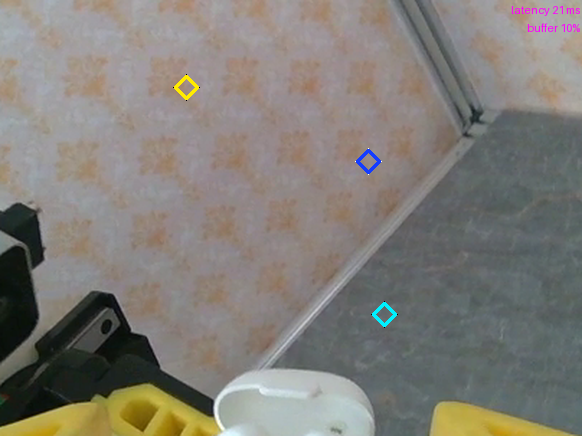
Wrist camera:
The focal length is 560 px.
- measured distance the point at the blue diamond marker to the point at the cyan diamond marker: 25.3 centimetres
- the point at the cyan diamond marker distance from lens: 68.9 centimetres
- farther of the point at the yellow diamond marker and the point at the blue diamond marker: The point at the blue diamond marker
